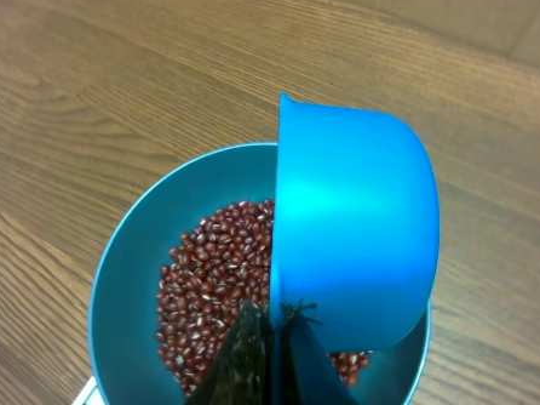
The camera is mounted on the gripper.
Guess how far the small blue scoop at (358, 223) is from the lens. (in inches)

Estimated at 3.8 in.

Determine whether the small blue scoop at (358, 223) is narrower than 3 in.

yes

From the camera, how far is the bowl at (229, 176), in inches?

I'd estimate 9.5 in.

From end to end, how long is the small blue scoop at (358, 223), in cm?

About 6.7 cm.

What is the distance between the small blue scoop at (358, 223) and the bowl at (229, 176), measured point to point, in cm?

Roughly 15.4 cm.

